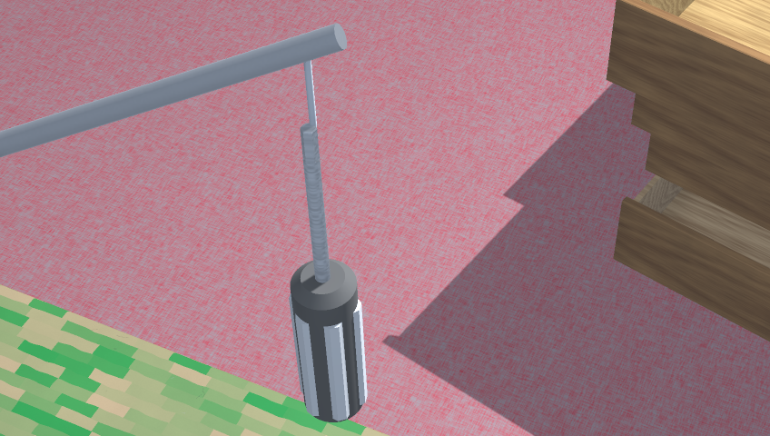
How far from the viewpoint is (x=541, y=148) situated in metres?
2.236

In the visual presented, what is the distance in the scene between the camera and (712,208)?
193.8 centimetres

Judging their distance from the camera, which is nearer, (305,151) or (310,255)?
(305,151)

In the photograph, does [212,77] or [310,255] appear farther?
[310,255]

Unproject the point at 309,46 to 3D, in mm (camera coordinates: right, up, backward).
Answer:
(-17, 38, -299)

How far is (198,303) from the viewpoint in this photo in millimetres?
2033

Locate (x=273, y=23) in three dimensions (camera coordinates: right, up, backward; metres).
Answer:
(-0.205, 0.359, -2.476)

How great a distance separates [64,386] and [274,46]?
0.600 meters

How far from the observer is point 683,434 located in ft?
6.079

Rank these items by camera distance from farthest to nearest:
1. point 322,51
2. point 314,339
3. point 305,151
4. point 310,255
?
1. point 310,255
2. point 314,339
3. point 305,151
4. point 322,51

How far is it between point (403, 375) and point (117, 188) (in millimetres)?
603

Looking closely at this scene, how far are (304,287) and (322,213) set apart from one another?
1.06 inches

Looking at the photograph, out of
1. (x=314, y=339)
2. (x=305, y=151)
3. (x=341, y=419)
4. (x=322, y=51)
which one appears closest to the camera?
(x=322, y=51)

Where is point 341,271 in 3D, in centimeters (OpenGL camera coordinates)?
(-1.2, -1.4, -36.0)

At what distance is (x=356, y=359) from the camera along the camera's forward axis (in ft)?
1.242

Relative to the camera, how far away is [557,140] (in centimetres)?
224.9

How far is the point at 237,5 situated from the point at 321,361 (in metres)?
2.199

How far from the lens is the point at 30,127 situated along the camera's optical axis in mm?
328

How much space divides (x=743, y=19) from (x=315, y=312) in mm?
1352

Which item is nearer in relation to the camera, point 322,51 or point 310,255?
point 322,51

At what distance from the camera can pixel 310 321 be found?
1.181 feet

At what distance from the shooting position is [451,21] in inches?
97.06

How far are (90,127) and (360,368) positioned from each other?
0.109 m
